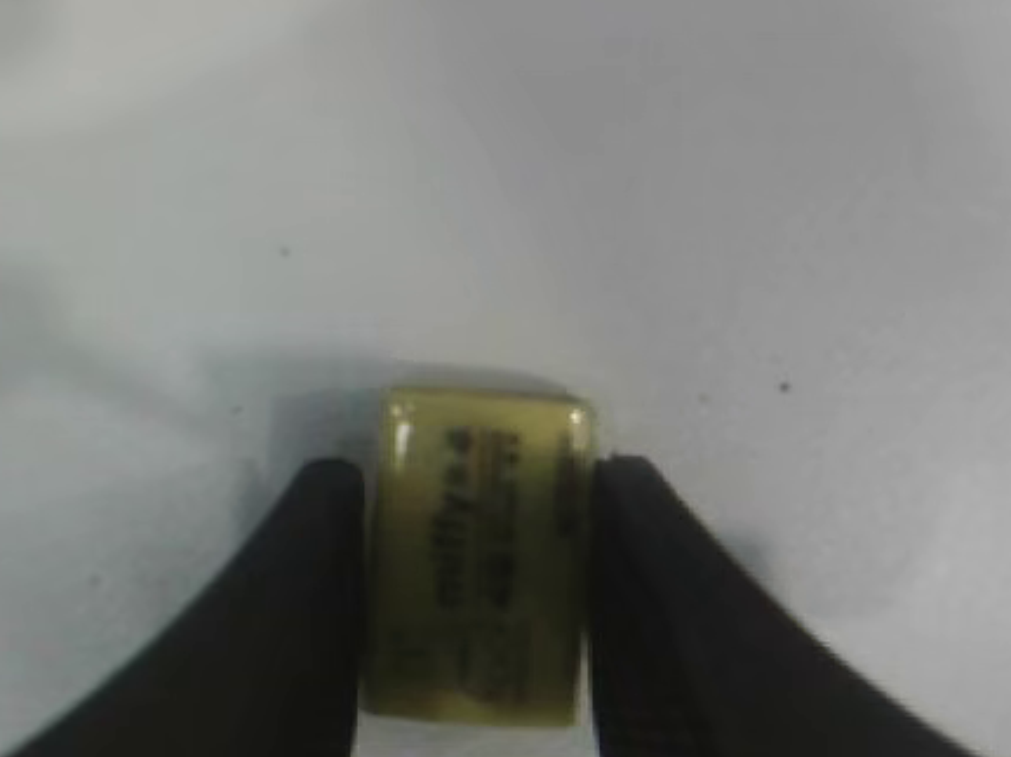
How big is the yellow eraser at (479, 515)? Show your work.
True size ≈ 3.2 cm
Endpoints: (468, 723), (487, 394)
Apparent size = √((487 − 468)² + (723 − 394)²) = 330 px
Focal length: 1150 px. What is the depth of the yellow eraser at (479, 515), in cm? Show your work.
Distance from the camera = focal length × true size / apparent size = 1150 × 3.2 / 330 = 11.2 cm
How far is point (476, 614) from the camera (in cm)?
11.4
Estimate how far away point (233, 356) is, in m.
0.127
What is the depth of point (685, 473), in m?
0.126
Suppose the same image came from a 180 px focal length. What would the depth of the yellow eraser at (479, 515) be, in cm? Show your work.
Distance from the camera = focal length × true size / apparent size = 180 × 3.2 / 330 = 1.7 cm
